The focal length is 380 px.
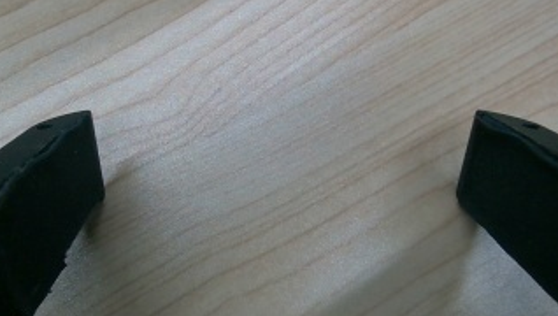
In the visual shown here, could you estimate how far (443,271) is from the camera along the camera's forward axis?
0.10 m

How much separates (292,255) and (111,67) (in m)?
0.07

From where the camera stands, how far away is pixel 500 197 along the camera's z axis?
0.08 meters

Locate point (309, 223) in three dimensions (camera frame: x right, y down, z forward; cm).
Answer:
(0.8, 1.6, 9.7)

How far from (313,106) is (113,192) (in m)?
0.06

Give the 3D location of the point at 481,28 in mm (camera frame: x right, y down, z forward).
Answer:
(64, -41, 122)

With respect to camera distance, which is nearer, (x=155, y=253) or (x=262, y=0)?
(x=155, y=253)

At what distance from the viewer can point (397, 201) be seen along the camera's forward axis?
10.1 cm

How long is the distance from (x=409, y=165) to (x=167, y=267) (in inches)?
2.66

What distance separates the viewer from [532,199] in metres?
0.07

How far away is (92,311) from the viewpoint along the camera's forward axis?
0.285 feet

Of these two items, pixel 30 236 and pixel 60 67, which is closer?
pixel 30 236

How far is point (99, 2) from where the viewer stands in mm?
115

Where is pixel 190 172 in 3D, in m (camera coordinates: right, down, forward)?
(-0.023, 0.004, 0.099)

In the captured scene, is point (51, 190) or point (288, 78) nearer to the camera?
point (51, 190)

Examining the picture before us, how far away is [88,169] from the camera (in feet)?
0.26

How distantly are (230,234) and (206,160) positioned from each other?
2.0 centimetres

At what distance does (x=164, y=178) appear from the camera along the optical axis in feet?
0.32

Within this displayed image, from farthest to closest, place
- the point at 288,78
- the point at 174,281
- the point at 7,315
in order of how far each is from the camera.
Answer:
the point at 288,78 > the point at 174,281 > the point at 7,315

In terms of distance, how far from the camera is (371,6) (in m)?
0.12

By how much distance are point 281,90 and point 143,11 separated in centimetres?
5.1

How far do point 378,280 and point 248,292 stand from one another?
31mm

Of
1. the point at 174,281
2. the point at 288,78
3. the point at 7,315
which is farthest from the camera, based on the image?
the point at 288,78
